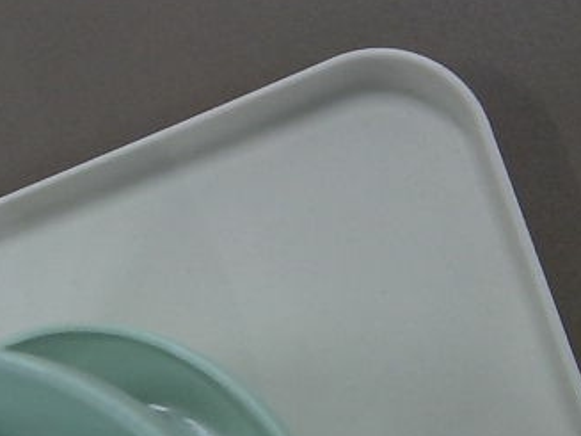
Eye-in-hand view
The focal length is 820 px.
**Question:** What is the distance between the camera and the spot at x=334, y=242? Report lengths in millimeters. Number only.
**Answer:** 256

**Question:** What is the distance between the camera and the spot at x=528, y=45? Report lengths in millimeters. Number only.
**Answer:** 248

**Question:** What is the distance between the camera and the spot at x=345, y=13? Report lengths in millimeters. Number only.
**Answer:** 261

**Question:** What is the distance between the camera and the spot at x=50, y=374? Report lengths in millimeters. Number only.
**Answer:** 191

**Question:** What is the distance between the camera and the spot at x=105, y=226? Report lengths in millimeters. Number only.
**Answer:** 276

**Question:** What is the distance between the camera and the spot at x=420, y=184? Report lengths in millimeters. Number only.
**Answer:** 251

